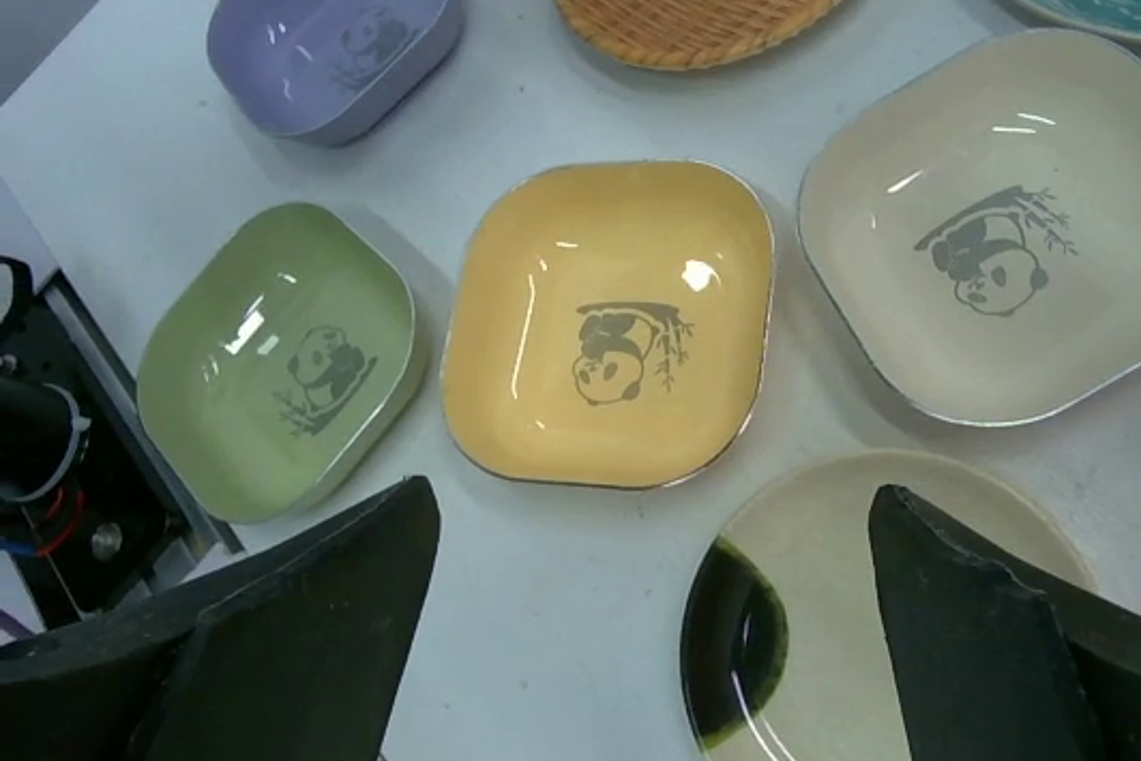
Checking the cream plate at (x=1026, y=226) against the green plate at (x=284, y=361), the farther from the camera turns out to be the green plate.
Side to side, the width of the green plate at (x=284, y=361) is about 143 millimeters.
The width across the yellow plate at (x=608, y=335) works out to 138 millimeters.
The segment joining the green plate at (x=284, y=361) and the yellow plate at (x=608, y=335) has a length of 182 millimeters.
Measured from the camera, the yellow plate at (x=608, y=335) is 382 millimeters away.
